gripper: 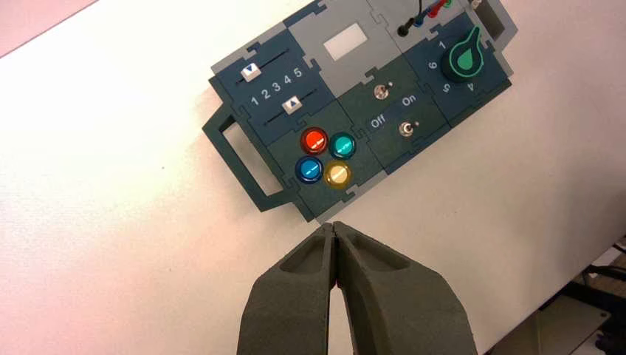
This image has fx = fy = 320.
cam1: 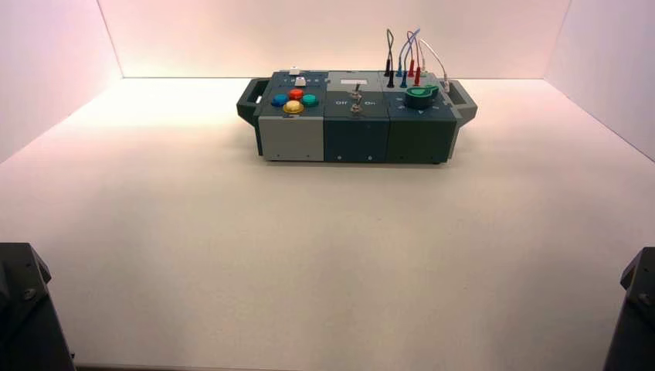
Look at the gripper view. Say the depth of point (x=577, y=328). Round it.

60 centimeters.

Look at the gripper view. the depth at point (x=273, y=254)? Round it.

45 centimeters.

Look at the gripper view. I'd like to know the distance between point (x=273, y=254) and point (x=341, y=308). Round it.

13 centimeters.

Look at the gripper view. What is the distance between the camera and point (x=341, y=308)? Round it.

46 centimeters.

